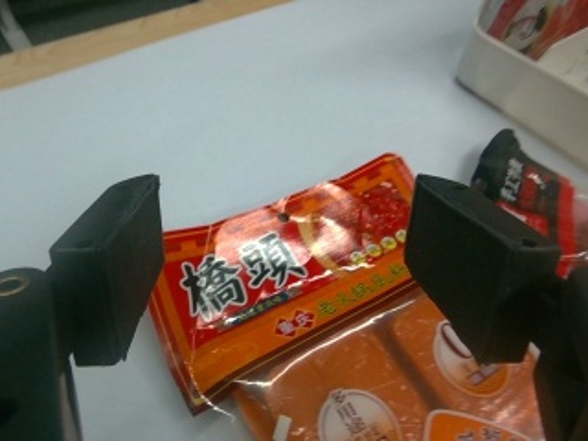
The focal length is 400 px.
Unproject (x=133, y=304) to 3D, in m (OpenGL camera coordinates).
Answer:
(-0.034, -0.018, -0.081)

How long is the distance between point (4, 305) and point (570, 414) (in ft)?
0.296

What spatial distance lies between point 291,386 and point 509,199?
202 mm

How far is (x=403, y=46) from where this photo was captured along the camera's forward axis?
15.87 inches

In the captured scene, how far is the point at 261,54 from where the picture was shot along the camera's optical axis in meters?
0.357

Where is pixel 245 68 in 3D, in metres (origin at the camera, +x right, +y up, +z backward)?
(-0.043, 0.131, -0.341)

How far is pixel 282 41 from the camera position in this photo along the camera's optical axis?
37.6 centimetres

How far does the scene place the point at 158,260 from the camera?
3.85 inches

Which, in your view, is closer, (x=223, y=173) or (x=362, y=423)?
(x=362, y=423)

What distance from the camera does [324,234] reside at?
9.41 inches

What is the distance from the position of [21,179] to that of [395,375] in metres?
0.243

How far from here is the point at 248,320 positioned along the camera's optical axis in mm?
198

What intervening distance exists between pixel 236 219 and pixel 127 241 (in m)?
0.156

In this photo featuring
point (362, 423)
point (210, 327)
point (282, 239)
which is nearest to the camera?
point (362, 423)

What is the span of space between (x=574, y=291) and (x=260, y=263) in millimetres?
163

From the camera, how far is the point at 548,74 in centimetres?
30.7

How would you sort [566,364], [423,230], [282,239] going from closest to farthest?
[566,364] → [423,230] → [282,239]

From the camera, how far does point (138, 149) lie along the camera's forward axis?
0.874 feet

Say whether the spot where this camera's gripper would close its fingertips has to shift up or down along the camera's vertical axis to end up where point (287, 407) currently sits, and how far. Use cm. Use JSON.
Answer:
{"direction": "down", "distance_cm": 8.4}

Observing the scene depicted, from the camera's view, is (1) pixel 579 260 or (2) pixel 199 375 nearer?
(2) pixel 199 375

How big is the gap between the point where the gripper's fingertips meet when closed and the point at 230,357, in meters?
0.104

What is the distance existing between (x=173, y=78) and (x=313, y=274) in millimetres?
207

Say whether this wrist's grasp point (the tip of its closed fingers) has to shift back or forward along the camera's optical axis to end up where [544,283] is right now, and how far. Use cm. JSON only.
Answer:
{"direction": "back", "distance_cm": 3.1}

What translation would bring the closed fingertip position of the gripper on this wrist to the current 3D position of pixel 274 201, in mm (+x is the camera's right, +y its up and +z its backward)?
(-9, 8, -151)

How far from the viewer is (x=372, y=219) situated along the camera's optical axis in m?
0.251

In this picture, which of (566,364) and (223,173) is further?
(223,173)

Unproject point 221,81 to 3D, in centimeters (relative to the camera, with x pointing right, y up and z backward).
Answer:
(-6.0, 11.4, -32.4)
